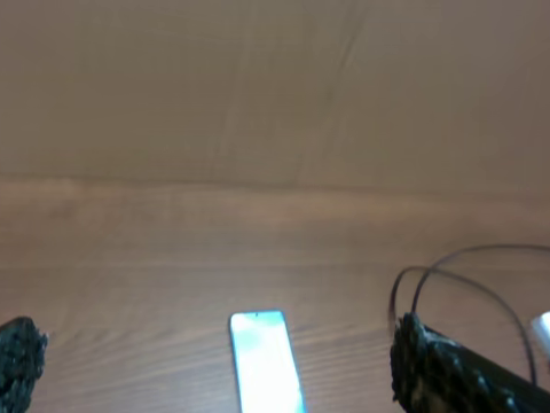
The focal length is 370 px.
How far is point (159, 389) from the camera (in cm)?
43.6
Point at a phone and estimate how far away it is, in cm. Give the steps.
Position in the image: (270, 390)
Endpoints: (236, 367), (293, 359)
Size in pixels = √((293 - 236)² + (367 - 359)²) = 58 px
Real size ≈ 7.4 cm
Distance = focal length · real size / size in pixels = 370 · 7.4 / 58 = 47.2 cm
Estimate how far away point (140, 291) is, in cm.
50.9
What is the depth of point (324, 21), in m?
0.451
